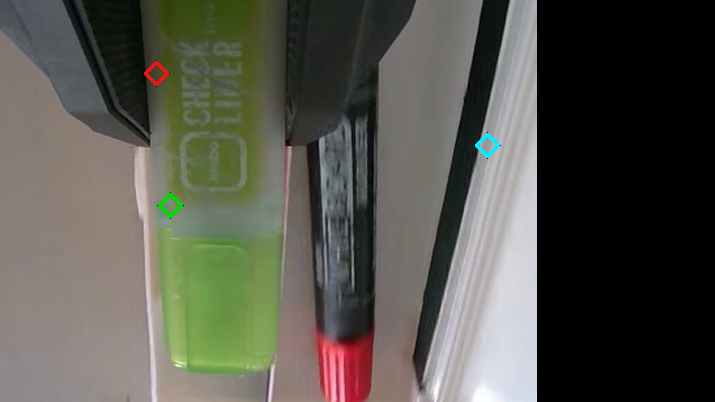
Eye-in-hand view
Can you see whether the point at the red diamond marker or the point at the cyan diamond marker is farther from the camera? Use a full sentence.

Of the point at the red diamond marker and the point at the cyan diamond marker, the more remote from the camera is the point at the cyan diamond marker.

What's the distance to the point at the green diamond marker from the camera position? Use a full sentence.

The point at the green diamond marker has a depth from the camera of 0.090 m.

